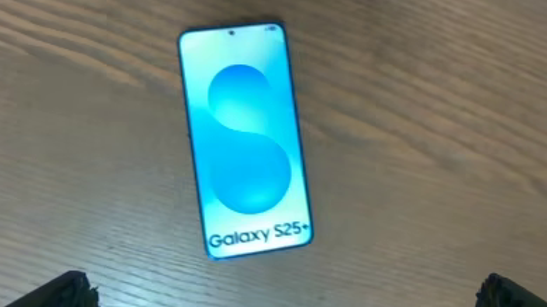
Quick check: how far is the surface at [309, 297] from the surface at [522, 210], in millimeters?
178 millimeters
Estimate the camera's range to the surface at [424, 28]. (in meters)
0.338 meters
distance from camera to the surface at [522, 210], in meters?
0.346 meters
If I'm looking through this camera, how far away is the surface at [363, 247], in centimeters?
33.1 centimeters
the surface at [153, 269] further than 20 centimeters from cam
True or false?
True
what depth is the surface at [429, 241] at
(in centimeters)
33.7 centimeters
